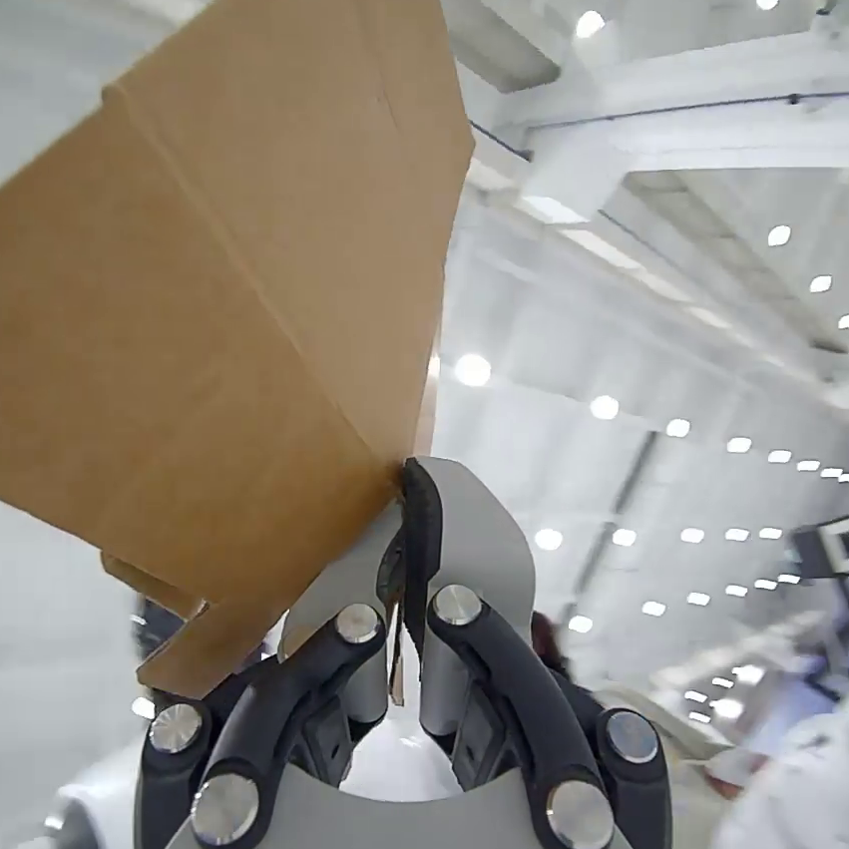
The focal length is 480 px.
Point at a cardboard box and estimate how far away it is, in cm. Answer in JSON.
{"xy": [172, 344], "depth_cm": 7.1}
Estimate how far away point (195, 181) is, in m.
0.07
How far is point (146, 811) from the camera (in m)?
0.06
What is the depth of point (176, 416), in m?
0.07
